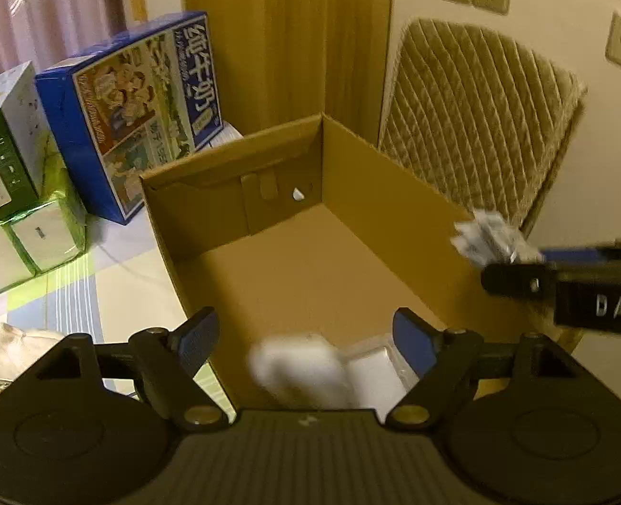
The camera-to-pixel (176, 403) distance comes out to 6.5 cm.
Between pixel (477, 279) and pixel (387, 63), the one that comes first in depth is pixel (477, 279).
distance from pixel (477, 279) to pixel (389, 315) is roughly 10.5 cm
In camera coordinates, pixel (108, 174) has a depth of 38.5 cm.
